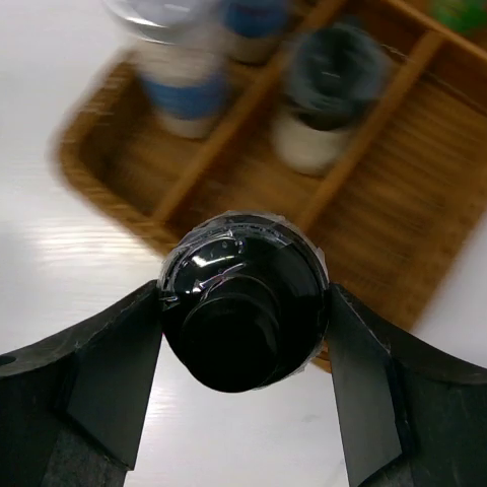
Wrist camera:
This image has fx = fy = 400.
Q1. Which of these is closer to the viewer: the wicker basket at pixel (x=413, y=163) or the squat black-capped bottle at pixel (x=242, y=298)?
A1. That would be the squat black-capped bottle.

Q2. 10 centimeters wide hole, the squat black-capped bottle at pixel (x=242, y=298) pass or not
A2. yes

